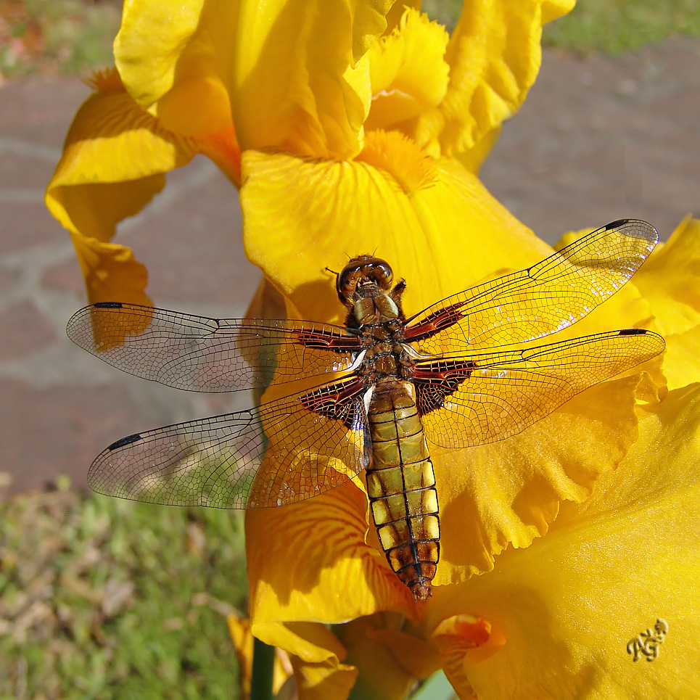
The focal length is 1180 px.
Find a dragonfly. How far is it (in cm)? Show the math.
Pixel: (367, 389)
Edge pixels: (93, 463), (659, 336)
Size in pixels = sqrt((659 - 93)^2 + (463 - 336)^2) = 580 px
Real size ≈ 7.3 cm
Distance from the camera = focal length * real size / size in pixels = 1180 * 7.3 / 580 = 14.9 cm
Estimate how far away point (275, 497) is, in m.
0.142
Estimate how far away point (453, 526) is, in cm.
13.6
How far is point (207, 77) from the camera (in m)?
0.161
